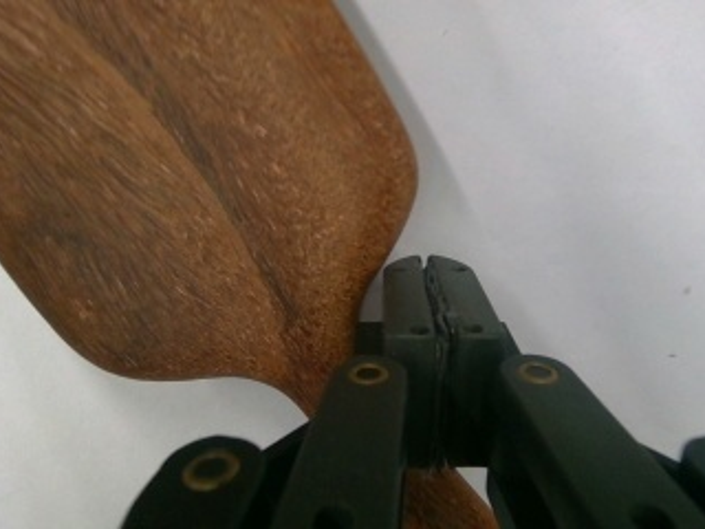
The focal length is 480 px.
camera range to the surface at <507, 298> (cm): 12.2
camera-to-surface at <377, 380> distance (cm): 6.7
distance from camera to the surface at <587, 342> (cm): 12.0
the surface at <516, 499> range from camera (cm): 6.3
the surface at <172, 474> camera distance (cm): 5.4
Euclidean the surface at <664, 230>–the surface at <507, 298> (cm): 4.6
